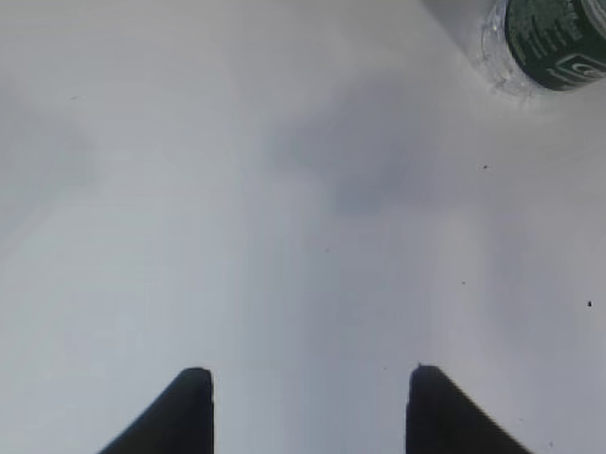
Q: Lateral shift needed to align the end effector with the bottle?
A: 0.103 m to the right
Q: how far do I still have to push forward to be even with the bottle
A: 0.166 m
